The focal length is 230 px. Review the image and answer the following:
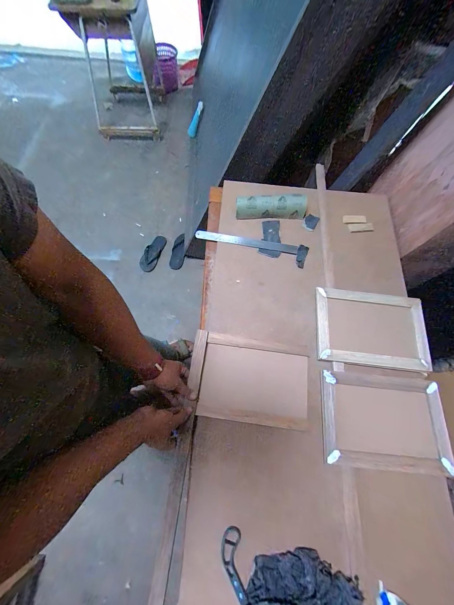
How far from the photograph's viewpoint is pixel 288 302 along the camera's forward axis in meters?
0.695

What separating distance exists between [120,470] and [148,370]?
3.546 ft

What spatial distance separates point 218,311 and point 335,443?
433 mm

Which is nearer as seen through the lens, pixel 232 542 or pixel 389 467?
pixel 232 542

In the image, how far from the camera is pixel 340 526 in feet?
1.660

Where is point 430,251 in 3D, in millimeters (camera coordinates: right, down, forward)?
(655, -164, 752)

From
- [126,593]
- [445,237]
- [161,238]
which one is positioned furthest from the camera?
[161,238]

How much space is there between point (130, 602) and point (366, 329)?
146.3 cm

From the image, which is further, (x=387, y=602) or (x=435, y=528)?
(x=435, y=528)

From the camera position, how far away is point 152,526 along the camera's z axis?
3.634ft

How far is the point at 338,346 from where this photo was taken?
65.4 cm

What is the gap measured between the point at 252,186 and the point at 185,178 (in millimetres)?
1173

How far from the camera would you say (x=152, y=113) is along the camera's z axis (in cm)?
187.6

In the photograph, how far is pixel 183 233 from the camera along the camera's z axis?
163.5cm

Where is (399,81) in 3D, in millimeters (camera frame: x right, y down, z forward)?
(526, -676, 713)

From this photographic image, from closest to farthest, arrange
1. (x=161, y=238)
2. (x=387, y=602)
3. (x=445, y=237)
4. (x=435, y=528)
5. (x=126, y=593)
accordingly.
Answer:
(x=387, y=602) → (x=435, y=528) → (x=445, y=237) → (x=126, y=593) → (x=161, y=238)

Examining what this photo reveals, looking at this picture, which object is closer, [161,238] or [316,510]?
[316,510]

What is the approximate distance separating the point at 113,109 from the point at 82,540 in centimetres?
288.8

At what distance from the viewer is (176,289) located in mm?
1525

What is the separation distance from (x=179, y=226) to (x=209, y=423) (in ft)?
4.683

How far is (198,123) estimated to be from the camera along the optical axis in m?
1.785

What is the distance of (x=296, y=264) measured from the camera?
0.736 m

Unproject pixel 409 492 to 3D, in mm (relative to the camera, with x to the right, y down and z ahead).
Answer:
(447, 466, 572)
